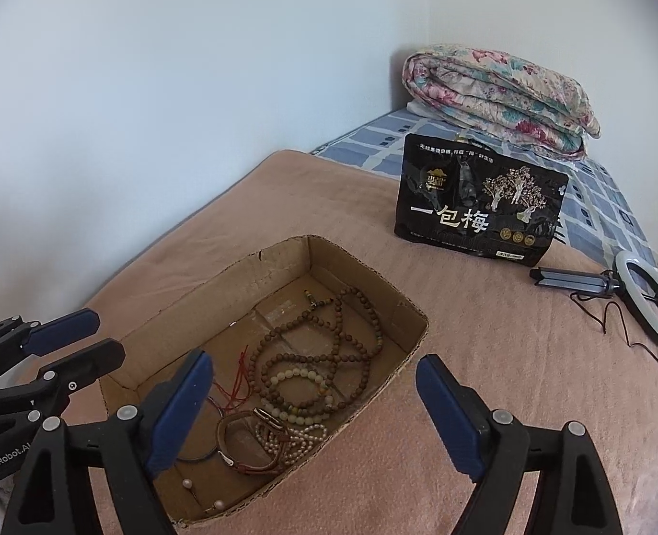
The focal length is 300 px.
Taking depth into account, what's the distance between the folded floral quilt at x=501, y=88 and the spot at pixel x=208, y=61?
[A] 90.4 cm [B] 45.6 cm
[A]
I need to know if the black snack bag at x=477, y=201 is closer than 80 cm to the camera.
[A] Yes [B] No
[A]
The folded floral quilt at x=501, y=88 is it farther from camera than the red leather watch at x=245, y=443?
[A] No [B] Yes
[B]
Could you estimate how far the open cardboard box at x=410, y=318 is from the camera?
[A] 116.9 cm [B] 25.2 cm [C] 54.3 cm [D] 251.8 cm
[B]
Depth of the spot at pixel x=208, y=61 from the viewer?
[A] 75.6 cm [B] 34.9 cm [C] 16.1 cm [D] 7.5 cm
[B]
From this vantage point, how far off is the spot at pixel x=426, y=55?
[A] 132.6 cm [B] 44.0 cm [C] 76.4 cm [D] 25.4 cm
[C]
